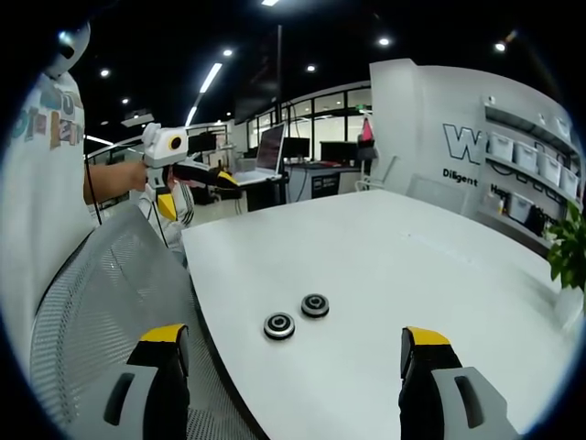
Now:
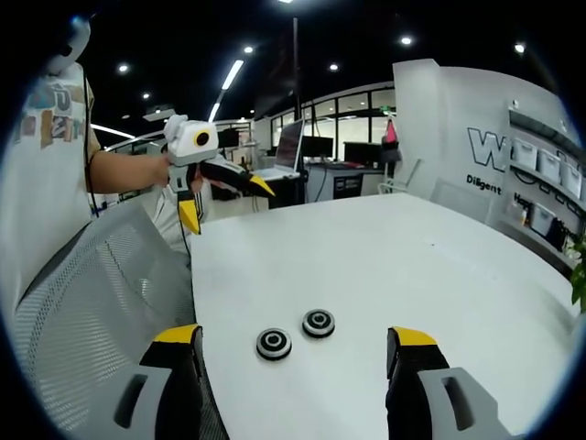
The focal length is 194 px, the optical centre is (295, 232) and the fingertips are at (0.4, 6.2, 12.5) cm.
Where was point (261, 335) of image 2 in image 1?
[268, 319]
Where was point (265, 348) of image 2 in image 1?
[272, 329]
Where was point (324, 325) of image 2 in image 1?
[320, 307]
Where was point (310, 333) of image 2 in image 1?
[309, 313]
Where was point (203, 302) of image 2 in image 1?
[206, 293]
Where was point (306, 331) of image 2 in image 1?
[305, 312]
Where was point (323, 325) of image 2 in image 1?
[319, 307]
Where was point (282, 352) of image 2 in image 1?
[287, 332]
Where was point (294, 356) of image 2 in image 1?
[297, 335]
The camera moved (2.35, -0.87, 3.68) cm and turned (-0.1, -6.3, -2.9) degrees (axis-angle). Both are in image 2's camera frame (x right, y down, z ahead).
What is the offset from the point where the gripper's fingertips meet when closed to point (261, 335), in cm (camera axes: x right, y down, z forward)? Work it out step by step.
Match in image 1: (268, 319)
Lens distortion: large, but it mostly cancels out here
Without the rotation = (268, 319) rotated by (0.1, 6.3, 2.9) degrees = (285, 317)
Parallax in x = 285 - 261 = 24 px
Pixels from centre = 285 - 295 = -10 px
Depth = (focal length * move right - pixels from centre * move ahead) / parallax = (194 * 2.35 - (-10) * 3.68) / 24 = (455.9 - (-36.8)) / 24 = 492.7 / 24 = 20.5 cm
Right of the camera ≈ -4.0 cm
Down from the camera ≈ 12.3 cm
Offset = (right, down, depth) - fingertips = (-4.0, 12.3, 20.5) - (0.4, 6.2, 12.5) = (-4.4, 6.1, 8.0) cm
Between the fingers? no
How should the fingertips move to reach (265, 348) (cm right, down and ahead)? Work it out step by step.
Match in image 1: (272, 329)
Lens distortion: large, but it mostly cancels out here
Without the rotation = (272, 329) rotated by (0.1, 6.3, 2.9) degrees = (289, 327)
Parallax in x = 289 - 265 = 24 px
Pixels from centre = 289 - 295 = -6 px
Depth = (focal length * move right - pixels from centre * move ahead) / parallax = (194 * 2.35 - (-6) * 3.68) / 24 = (455.9 - (-22.08)) / 24 = 477.98 / 24 = 19.9 cm
Right of the camera ≈ -3.5 cm
Down from the camera ≈ 13.8 cm
Offset = (right, down, depth) - fingertips = (-3.5, 13.8, 19.9) - (0.4, 6.2, 12.5) = (-3.9, 7.6, 7.4) cm
Between the fingers? no
